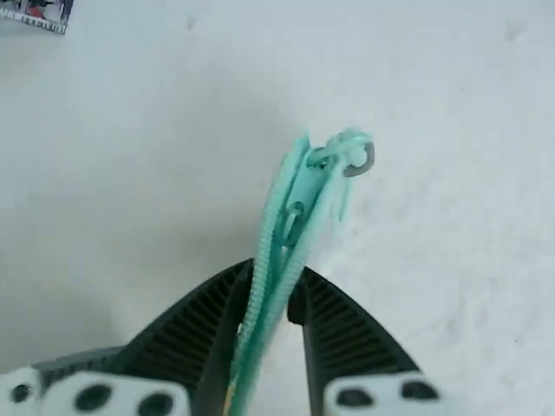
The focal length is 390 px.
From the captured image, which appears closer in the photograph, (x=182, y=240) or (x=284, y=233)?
(x=284, y=233)

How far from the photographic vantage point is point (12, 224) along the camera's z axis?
1.170ft

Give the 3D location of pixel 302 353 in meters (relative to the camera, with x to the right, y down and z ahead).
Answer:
(0.013, 0.113, 0.305)

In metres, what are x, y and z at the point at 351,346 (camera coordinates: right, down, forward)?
(0.015, 0.033, 0.092)

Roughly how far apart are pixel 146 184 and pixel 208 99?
0.093m

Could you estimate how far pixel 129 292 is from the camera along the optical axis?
0.331 metres

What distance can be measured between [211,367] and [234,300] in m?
0.026

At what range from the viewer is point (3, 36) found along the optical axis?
0.390 meters

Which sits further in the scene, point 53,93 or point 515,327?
point 53,93

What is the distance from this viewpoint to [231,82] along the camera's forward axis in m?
0.347

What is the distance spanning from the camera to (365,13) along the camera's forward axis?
0.340 metres

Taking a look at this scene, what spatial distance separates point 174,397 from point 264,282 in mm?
56

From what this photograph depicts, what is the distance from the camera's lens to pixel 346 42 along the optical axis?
339mm

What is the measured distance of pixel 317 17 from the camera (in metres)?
0.345

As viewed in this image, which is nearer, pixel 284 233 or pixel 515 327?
pixel 284 233

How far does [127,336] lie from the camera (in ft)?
1.067

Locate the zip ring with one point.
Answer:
(353, 156)

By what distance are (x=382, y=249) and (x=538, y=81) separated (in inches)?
7.19
